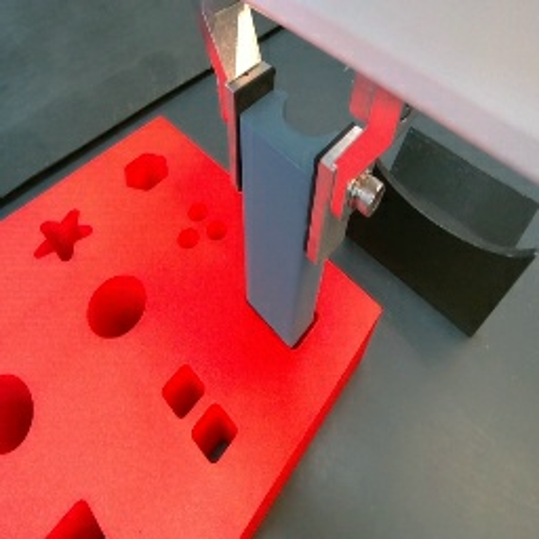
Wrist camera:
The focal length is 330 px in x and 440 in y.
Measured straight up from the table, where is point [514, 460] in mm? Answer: 0
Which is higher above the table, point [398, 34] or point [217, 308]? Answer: point [398, 34]
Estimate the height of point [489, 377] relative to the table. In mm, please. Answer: 0
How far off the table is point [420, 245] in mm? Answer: 34
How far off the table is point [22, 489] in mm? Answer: 50
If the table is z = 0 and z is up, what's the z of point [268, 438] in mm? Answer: 50
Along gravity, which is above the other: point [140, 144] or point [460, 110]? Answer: point [460, 110]
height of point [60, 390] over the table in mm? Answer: 50
